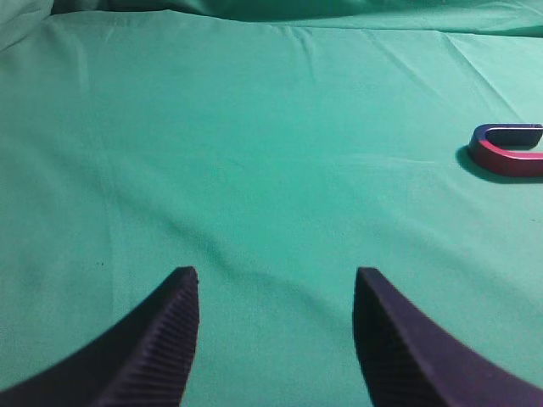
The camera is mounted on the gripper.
Question: How far apart are the spot at x=274, y=171 and the spot at x=506, y=135 in real space, point to point?
Answer: 20.3 cm or so.

Question: How far away from the viewer does the red magnet sit?
Answer: Estimated at 33.3 cm.

